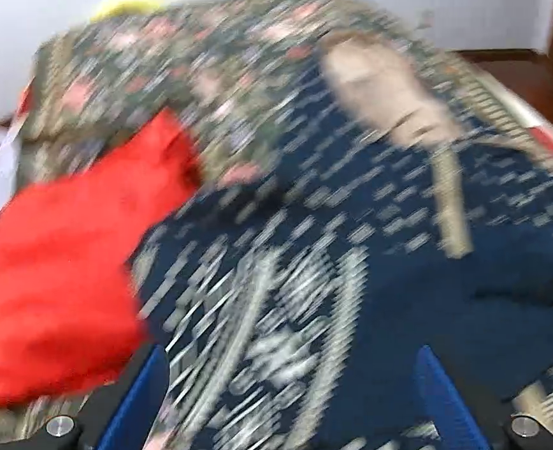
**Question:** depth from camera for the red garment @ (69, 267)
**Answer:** about 30.7cm

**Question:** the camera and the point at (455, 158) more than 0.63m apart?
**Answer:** no

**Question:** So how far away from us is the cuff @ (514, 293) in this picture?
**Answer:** about 26.4cm

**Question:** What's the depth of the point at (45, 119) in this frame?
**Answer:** about 46.6cm

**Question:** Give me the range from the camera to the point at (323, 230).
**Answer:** about 30.8cm

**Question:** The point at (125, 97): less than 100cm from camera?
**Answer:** yes

